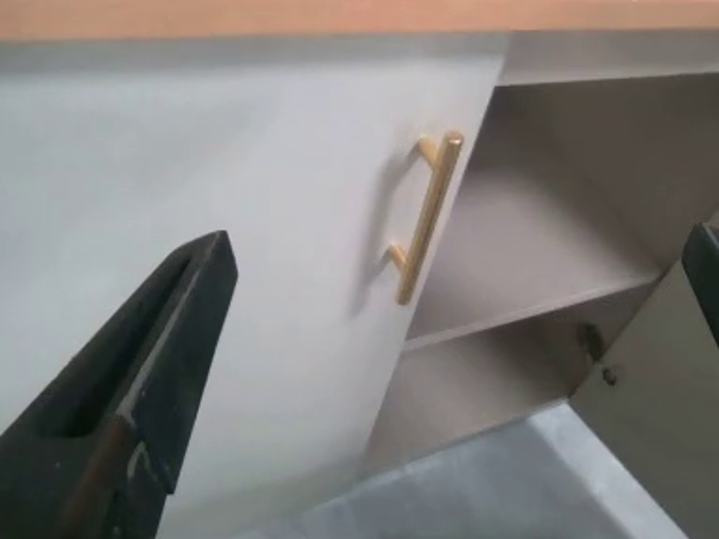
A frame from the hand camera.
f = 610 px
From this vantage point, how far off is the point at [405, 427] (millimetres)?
Approximately 832 millimetres.
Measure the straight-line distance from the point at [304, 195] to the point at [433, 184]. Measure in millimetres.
Approximately 77 millimetres.
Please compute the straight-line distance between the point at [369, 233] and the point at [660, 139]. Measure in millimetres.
Approximately 477 millimetres.
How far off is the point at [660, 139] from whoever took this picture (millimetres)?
Approximately 701 millimetres.
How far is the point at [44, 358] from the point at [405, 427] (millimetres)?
Approximately 547 millimetres.
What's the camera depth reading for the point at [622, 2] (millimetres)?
Approximately 315 millimetres.
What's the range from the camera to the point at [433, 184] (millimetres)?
Approximately 368 millimetres.
